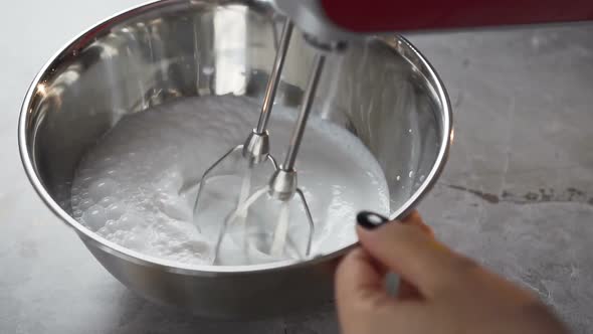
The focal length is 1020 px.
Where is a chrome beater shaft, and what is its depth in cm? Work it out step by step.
Location: (284, 182)
Endpoints: (264, 251), (325, 55)
Size in the image = √((325 − 264)² + (251 − 55)²) = 205 px
Actual size ≈ 10.5 cm
Distance = focal length × actual size / size in the image = 1020 × 10.5 / 205 = 52.2 cm
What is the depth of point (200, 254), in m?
0.58
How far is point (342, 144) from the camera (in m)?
0.67
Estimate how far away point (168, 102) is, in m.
0.68
